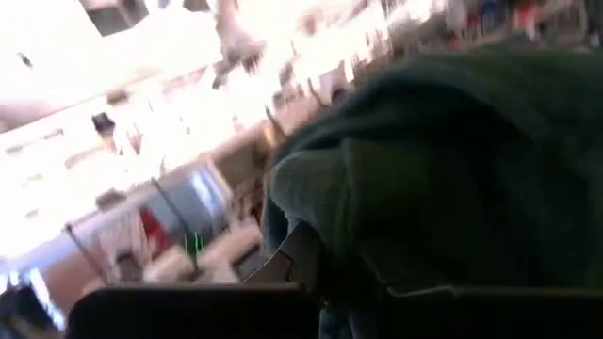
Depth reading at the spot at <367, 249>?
75mm
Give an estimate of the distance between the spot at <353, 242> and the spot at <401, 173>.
25mm
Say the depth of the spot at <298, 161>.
101mm
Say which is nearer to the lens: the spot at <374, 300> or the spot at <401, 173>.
The spot at <374, 300>
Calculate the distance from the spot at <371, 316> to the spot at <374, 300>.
5mm
